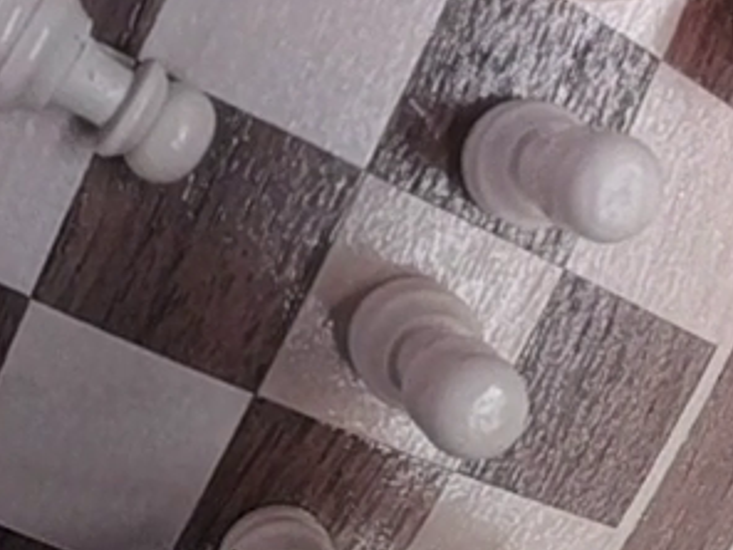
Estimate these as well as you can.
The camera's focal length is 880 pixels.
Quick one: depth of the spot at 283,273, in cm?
It's about 10.4 centimetres away.
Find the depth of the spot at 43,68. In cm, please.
8.0 centimetres from the camera.
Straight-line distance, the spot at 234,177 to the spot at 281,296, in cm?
roughly 1.5 centimetres
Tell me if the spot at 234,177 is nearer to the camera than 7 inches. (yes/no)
yes
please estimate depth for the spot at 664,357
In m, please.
0.121 metres from the camera.
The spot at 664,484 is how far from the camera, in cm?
12.6 centimetres or so.
